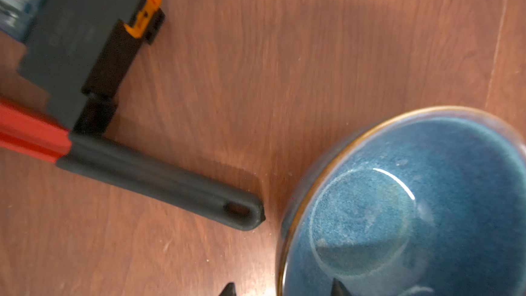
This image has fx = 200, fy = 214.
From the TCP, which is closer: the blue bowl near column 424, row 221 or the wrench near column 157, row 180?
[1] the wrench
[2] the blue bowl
[1]
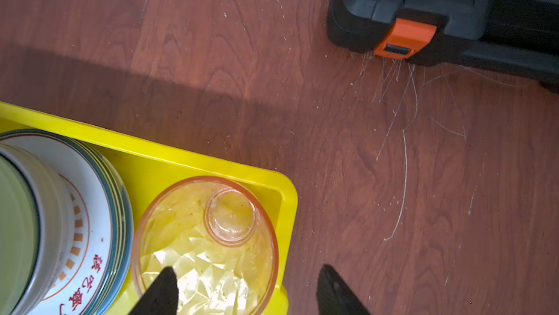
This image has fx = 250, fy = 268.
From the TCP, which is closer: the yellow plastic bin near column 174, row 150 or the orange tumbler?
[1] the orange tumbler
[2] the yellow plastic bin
[1]
